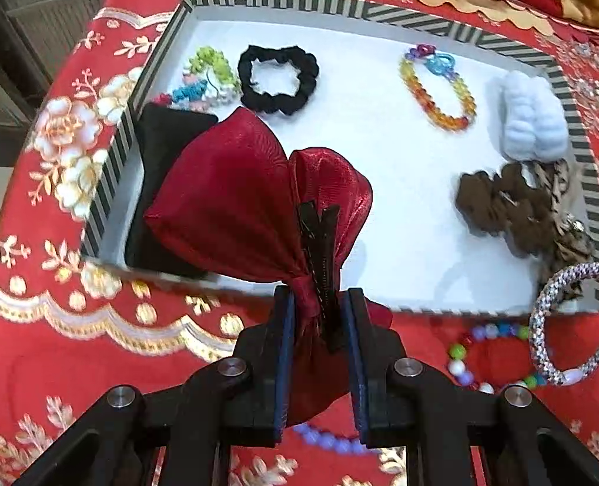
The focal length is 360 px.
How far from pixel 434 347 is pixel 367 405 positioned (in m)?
0.146

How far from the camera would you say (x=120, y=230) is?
0.672ft

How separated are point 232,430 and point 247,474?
142 mm

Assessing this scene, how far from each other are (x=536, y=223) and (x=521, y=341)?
80 mm

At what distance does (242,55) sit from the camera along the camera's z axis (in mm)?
230

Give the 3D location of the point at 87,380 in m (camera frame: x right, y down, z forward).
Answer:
(-0.129, 0.086, 0.183)

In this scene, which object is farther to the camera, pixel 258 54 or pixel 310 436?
pixel 258 54

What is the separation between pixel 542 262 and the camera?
210mm

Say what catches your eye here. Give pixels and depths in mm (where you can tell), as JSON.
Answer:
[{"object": "multicolour bead bracelet", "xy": [486, 358]}, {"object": "striped tray", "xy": [380, 12], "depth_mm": 239}]

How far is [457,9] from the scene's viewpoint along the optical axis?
0.959 feet

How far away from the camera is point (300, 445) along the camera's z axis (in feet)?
0.593

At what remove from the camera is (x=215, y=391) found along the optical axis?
0.242ft

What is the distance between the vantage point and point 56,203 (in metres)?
0.211

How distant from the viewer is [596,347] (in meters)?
0.200

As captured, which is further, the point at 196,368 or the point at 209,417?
the point at 196,368

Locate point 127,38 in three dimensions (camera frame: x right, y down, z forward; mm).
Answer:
(-156, -178, 259)

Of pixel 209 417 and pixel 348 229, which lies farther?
pixel 348 229

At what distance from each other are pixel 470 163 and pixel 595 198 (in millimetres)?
104
